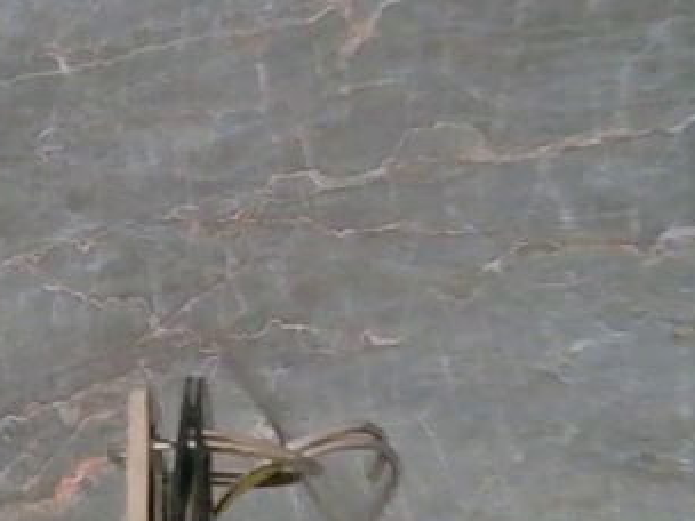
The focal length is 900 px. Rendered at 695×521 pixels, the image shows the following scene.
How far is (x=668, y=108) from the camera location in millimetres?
307

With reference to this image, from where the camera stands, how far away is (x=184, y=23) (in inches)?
15.14

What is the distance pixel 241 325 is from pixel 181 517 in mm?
250

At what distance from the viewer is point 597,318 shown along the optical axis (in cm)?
28.6

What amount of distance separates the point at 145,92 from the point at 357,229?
0.12 m

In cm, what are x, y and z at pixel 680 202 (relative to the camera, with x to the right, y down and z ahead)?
(10.0, -1.7, 29.4)

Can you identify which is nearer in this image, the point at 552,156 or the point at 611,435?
the point at 611,435

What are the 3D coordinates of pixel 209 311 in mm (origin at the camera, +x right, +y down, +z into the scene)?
(-51, 19, 326)

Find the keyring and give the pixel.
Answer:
[325,481]

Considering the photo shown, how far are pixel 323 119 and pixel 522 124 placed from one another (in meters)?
0.07

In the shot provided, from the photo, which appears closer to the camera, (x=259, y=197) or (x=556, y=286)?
(x=556, y=286)

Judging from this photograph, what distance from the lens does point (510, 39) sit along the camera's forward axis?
33.4cm

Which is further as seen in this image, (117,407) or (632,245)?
(117,407)

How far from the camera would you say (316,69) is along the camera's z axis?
0.35 metres

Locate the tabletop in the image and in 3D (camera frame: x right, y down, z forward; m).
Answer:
(565, 92), at (0.071, -0.055, 0.320)

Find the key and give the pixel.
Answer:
(193,506)

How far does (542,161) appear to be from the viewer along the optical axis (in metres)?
0.31

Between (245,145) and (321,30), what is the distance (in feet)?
0.18

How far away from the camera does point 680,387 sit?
27.2 cm

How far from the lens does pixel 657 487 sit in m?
0.26
